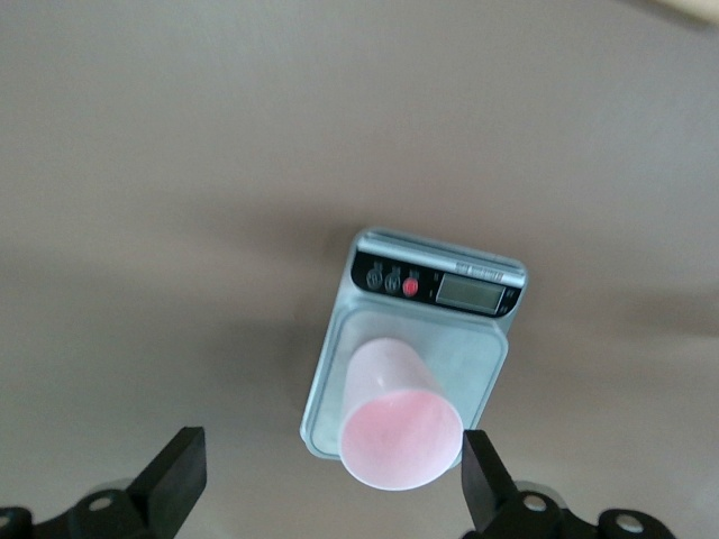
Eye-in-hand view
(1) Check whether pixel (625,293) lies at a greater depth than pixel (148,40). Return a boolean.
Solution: true
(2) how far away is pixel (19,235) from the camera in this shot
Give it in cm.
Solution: 30.2 cm
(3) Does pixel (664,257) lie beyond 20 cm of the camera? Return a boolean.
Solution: true
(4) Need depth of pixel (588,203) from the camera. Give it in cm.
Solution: 35.1 cm
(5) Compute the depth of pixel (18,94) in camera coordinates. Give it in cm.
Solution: 27.3 cm
